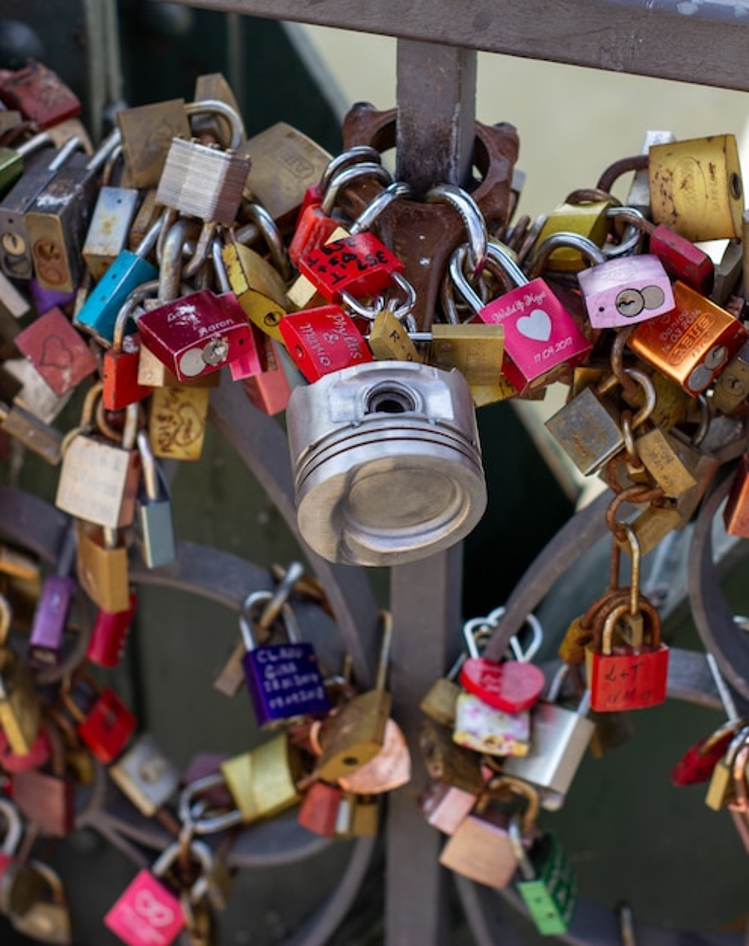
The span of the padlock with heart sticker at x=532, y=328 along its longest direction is six centimetres.
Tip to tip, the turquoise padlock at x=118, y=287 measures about six centimetres.
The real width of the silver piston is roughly seven centimetres.
